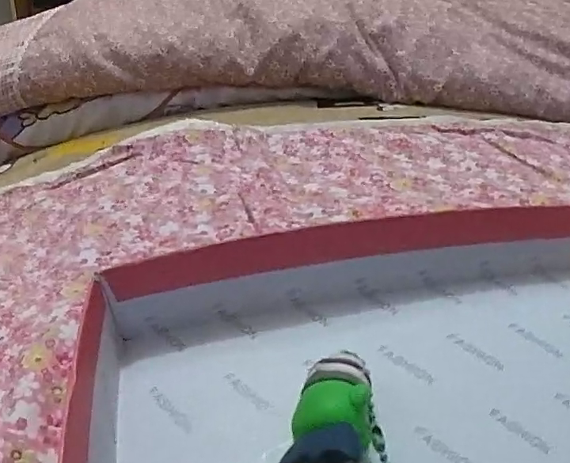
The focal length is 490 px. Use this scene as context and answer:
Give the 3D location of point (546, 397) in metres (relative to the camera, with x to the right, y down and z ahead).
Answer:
(0.088, 0.052, 0.138)

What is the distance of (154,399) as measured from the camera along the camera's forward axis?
0.149 meters

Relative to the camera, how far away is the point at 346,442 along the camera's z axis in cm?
11.0

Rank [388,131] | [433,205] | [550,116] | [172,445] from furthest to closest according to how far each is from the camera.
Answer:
[550,116] → [388,131] → [433,205] → [172,445]

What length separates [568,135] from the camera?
1.388 ft

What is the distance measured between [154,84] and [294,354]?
507 millimetres

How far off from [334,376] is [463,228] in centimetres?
8.6

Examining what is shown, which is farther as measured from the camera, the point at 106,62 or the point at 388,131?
the point at 106,62

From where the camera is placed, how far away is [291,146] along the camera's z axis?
0.376 meters

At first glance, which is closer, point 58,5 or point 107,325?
point 107,325

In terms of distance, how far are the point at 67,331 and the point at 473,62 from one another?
555 millimetres

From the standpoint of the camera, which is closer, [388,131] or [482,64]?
[388,131]

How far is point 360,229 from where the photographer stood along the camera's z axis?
6.83 inches

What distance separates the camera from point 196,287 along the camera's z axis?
0.169 m

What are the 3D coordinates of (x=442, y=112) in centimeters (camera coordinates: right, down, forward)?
(18.3, -15.2, 55.9)

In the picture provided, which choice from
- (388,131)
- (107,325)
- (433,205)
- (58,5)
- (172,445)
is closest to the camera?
(172,445)

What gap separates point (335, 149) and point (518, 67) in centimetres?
34.7

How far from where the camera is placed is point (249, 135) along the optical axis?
0.384 m

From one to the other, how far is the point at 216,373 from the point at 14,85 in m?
0.579

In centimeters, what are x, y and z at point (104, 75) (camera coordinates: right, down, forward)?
(-22.4, -20.6, 56.1)

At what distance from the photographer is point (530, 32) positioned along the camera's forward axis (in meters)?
0.573

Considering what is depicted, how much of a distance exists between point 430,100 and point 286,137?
26.5 centimetres

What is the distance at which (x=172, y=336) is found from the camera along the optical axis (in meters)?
0.171
